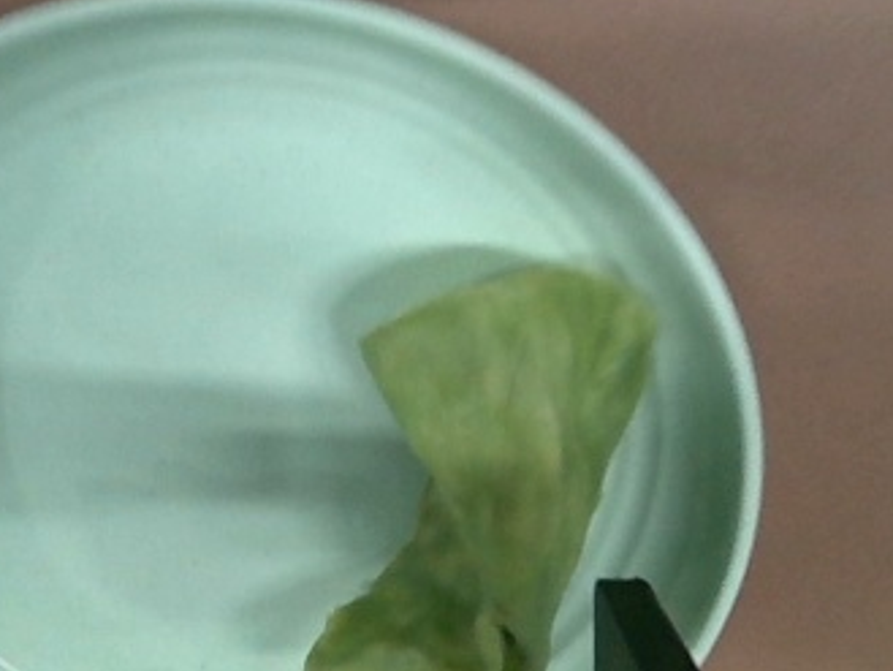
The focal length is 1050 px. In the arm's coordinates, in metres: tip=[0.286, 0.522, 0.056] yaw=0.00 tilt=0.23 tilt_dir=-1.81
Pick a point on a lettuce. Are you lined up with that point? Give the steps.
Lettuce: pixel (484, 509)
Where the gripper would land: (318, 408)
Gap right in the image ≈ 0.033 m
Gap up in the image ≈ -0.007 m
Image right, in the arm's axes = (cos(yaw), sin(yaw)) = (cos(0.00), sin(0.00)) = (1.000, 0.000)
Image up, in the arm's axes = (-sin(yaw), cos(yaw)) = (0.000, 1.000)
Move = gap right × image right + gap up × image up = 0.033 × (1.000, 0.000) + (-0.007) × (0.000, 1.000) = (0.033, -0.007) m
New position = tip + move = (0.286, 0.522) + (0.033, -0.007) = (0.319, 0.515) m
Distance to move = √(0.033² + (-0.007)²) = 0.034 m
Lined up (within 0.02 m)? 0.034 ≥ 0.02, so no
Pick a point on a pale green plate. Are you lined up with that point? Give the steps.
Pale green plate: pixel (109, 346)
Where the gripper would land: (318, 408)
Gap right in the image ≈ -0.043 m
Gap up in the image ≈ 0.014 m
Image right, in the arm's axes = (cos(yaw), sin(yaw)) = (cos(0.00), sin(0.00)) = (1.000, 0.000)
Image up, in the arm's axes = (-sin(yaw), cos(yaw)) = (0.000, 1.000)
Move = gap right × image right + gap up × image up = -0.043 × (1.000, 0.000) + 0.014 × (0.000, 1.000) = (-0.043, 0.014) m
New position = tip + move = (0.286, 0.522) + (-0.043, 0.014) = (0.243, 0.536) m
Distance to move = √((-0.043)² + 0.014²) = 0.045 m
Lined up (within 0.02 m)? 0.045 ≥ 0.02, so no
